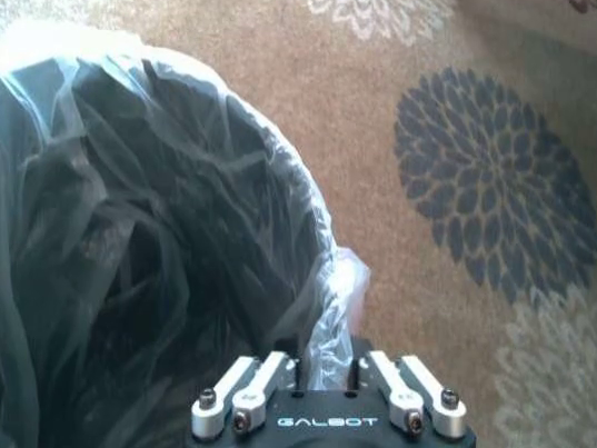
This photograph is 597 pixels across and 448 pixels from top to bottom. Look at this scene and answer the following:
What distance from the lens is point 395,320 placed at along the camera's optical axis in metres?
0.46

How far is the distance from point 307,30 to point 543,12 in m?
0.61

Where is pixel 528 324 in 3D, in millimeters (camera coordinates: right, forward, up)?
(319, 501, -104)

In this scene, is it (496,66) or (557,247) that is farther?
(496,66)

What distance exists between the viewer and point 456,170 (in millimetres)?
593

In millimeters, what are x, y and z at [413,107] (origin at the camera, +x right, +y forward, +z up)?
(199, 634, 152)

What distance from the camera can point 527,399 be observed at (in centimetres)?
45.7

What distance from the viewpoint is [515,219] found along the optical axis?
1.881ft

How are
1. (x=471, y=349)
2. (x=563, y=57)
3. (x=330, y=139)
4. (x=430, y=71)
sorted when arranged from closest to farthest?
(x=471, y=349)
(x=330, y=139)
(x=430, y=71)
(x=563, y=57)

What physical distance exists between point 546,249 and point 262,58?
50.7 cm

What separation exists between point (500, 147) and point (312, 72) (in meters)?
0.34

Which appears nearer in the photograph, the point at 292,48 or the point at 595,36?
the point at 292,48

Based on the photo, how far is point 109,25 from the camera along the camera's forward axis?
571mm

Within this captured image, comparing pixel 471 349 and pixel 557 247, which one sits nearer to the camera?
pixel 471 349

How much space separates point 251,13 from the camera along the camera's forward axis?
64.8 cm

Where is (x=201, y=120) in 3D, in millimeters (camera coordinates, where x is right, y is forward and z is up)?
(-59, 219, 47)

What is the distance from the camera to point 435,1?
0.78m

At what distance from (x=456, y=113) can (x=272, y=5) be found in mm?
363

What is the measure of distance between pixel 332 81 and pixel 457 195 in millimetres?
247

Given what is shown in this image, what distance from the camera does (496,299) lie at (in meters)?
0.51

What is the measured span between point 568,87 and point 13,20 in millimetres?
1010

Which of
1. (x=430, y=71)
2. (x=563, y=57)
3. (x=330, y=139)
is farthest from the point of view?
(x=563, y=57)

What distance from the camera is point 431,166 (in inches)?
23.05
